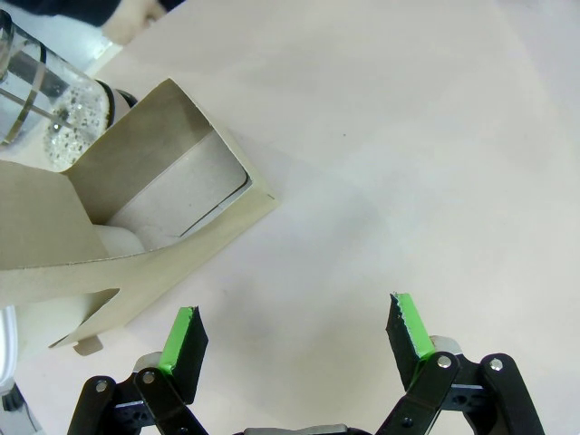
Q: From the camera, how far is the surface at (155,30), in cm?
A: roughly 27.4 centimeters
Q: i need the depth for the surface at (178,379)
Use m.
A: roughly 0.098 meters
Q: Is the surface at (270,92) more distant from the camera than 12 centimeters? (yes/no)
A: yes
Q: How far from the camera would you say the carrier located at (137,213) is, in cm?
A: roughly 25.9 centimeters
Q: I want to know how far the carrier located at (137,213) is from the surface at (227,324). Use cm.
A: roughly 12.0 centimeters
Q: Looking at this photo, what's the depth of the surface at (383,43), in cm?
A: roughly 24.2 centimeters
